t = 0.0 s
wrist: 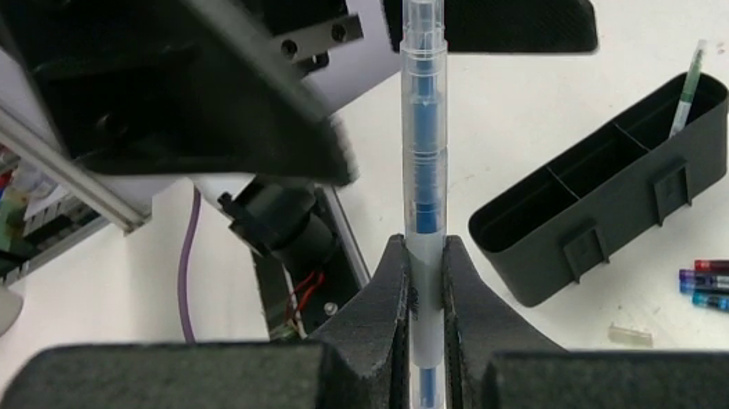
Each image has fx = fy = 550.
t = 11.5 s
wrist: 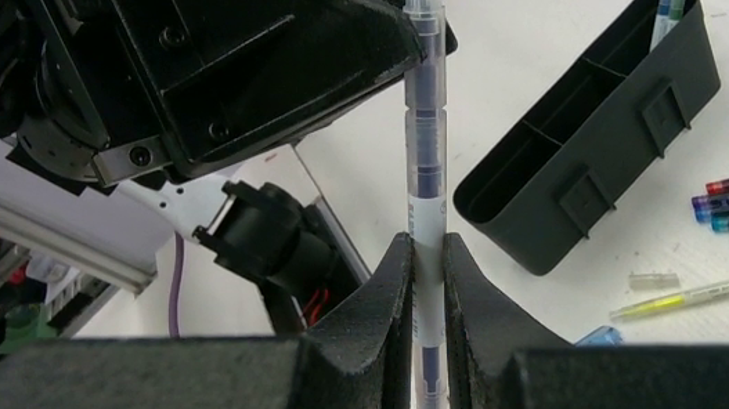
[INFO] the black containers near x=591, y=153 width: 4.1 in
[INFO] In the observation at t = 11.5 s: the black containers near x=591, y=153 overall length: 8.9 in
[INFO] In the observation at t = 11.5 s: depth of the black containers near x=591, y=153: 15.9 in
